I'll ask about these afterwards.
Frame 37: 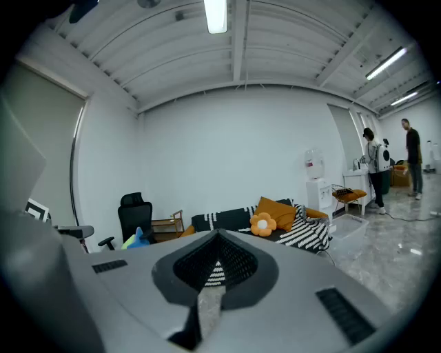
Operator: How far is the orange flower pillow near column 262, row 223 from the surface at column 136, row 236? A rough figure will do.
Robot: I'd say 1.3 m.
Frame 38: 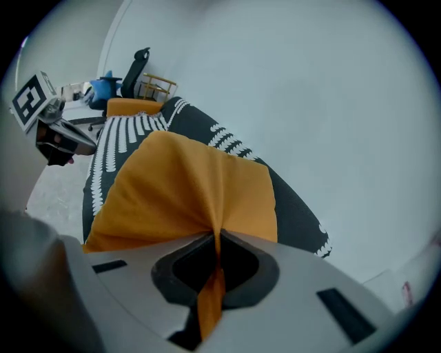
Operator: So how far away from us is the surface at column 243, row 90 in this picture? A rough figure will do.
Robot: Somewhere near 0.4 m.
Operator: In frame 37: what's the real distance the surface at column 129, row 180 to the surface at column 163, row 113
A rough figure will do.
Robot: Roughly 1.3 m.
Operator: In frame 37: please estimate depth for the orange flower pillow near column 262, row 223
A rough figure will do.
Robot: Looks like 1.1 m.
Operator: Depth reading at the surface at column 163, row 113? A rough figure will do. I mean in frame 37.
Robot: Depth: 1.5 m.
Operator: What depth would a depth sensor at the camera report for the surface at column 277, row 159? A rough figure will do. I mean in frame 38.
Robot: Close to 0.4 m.
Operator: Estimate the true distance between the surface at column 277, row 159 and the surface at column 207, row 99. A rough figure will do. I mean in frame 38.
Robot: Estimated: 0.6 m.
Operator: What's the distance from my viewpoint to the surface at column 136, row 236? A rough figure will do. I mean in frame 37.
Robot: Around 0.7 m.
